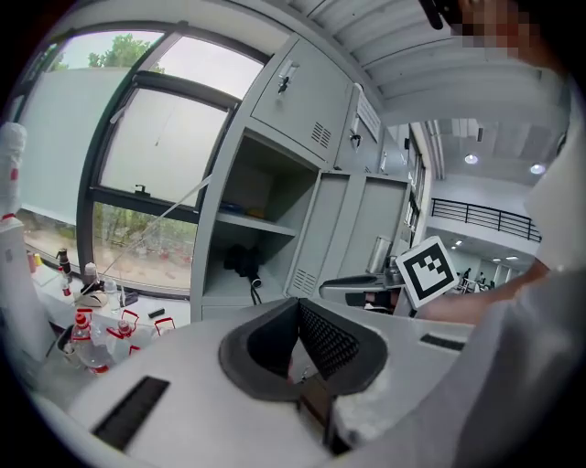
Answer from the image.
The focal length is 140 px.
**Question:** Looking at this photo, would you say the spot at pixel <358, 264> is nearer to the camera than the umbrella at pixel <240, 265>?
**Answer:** yes

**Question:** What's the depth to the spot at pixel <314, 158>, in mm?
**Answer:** around 373 millimetres

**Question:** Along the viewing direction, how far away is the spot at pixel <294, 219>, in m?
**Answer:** around 0.492 metres

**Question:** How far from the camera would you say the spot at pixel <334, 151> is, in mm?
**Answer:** around 405 millimetres

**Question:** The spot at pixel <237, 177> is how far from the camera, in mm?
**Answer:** around 614 millimetres

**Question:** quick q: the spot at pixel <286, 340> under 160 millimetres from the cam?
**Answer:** yes

